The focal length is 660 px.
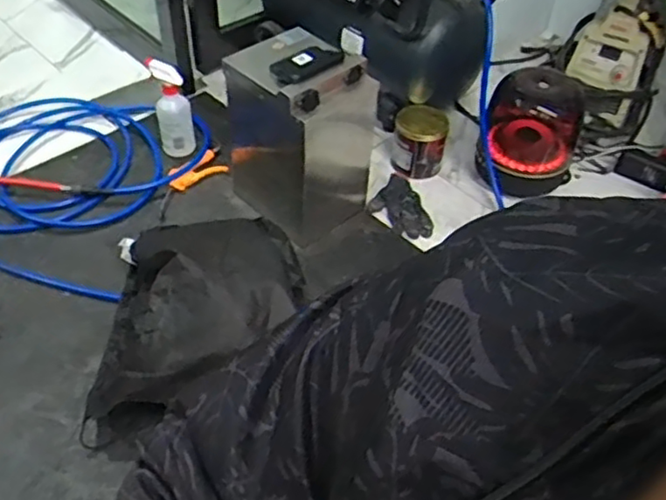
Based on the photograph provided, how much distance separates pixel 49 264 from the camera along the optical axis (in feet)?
4.03

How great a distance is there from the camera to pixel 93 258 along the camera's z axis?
1267 millimetres

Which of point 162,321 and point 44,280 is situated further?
point 44,280

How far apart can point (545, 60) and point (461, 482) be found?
186.8 cm

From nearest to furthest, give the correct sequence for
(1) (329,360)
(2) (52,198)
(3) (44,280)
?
(1) (329,360)
(3) (44,280)
(2) (52,198)

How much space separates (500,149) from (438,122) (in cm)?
15.3

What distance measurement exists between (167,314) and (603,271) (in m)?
0.82

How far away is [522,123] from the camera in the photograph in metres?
1.47

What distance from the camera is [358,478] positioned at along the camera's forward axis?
0.26 meters

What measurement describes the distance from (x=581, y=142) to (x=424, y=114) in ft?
1.32

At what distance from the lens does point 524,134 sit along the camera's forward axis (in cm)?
146.7

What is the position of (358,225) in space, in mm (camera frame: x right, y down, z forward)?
(52, -49, 1337)

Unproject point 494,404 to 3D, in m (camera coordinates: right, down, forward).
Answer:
(0.056, 0.053, 0.228)

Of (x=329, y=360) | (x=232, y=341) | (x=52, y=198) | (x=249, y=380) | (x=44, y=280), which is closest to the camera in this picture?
(x=329, y=360)

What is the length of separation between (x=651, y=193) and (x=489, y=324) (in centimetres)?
148.1

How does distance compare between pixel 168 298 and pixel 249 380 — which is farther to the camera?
pixel 168 298

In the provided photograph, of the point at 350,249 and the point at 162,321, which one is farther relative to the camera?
the point at 350,249

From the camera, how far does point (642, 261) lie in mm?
223

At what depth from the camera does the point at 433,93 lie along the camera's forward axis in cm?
158.2

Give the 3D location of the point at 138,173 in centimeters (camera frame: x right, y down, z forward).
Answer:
(-43.0, -16.9, 145.7)

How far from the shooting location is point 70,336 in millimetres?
1143

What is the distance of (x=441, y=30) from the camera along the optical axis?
137.3 centimetres

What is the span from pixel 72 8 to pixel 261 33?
23.72 inches
